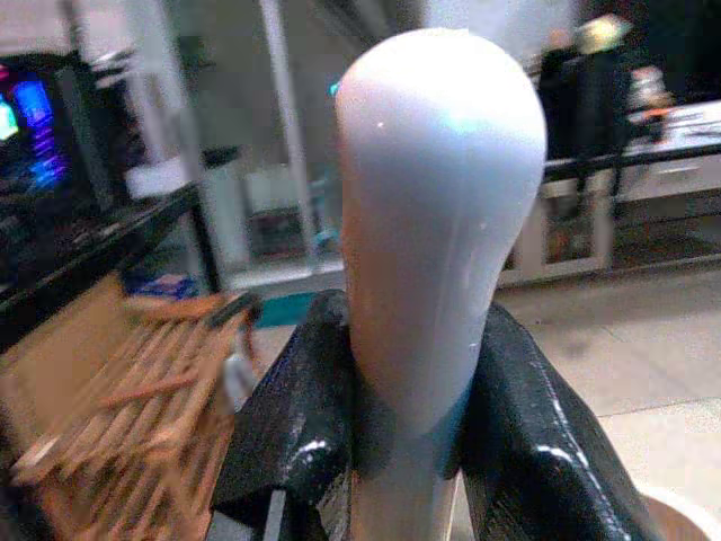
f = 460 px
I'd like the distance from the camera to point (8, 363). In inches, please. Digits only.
27.8
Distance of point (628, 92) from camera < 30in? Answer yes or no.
No.
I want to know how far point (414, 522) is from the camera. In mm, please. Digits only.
83
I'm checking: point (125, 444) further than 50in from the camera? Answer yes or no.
No.
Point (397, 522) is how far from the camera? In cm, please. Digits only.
8.3
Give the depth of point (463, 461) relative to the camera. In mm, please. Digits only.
77
